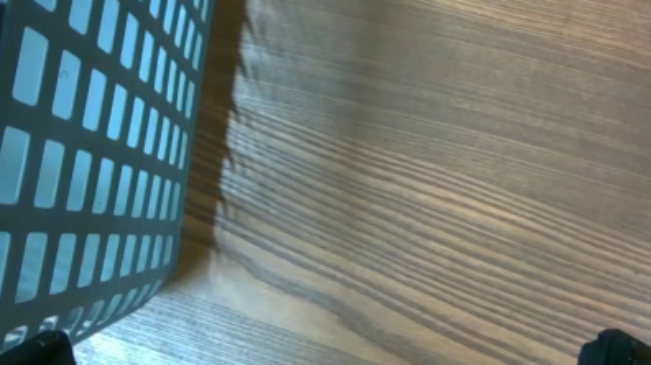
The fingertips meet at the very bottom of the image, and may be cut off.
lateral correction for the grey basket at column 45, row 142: Left
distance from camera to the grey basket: 0.202 m
